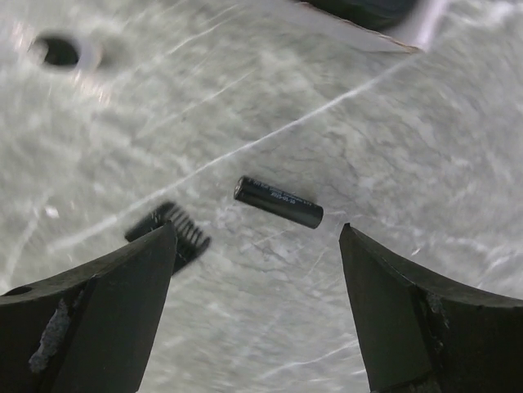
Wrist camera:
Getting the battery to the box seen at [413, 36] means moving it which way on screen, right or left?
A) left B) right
B) right
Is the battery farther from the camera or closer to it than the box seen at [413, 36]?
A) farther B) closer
A) farther
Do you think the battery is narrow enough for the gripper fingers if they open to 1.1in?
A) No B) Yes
B) Yes
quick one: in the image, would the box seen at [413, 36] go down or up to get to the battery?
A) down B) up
A) down
